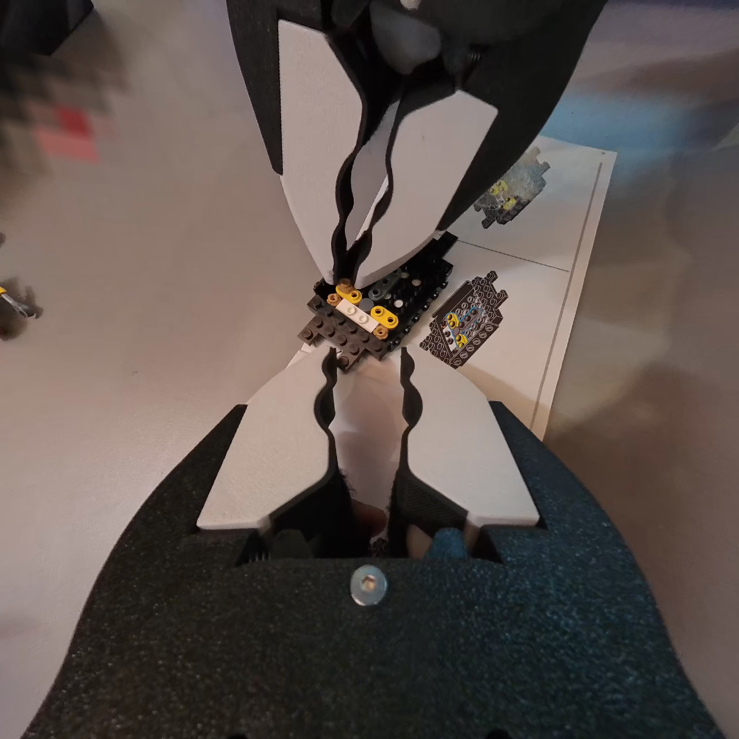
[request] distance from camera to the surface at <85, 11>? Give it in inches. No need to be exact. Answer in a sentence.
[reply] The surface at <85, 11> appears at a camera distance of 10in.
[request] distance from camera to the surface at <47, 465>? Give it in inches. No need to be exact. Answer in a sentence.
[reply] The surface at <47, 465> appears at a camera distance of 6in.
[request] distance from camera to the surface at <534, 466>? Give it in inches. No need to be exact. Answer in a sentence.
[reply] The surface at <534, 466> appears at a camera distance of 3in.
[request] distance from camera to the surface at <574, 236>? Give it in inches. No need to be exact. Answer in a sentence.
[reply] The surface at <574, 236> appears at a camera distance of 7in.
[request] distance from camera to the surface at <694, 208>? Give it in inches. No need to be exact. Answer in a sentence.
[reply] The surface at <694, 208> appears at a camera distance of 7in.
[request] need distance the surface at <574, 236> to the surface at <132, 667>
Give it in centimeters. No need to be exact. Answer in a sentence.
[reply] The surface at <132, 667> lies at a distance from the surface at <574, 236> of about 23cm.
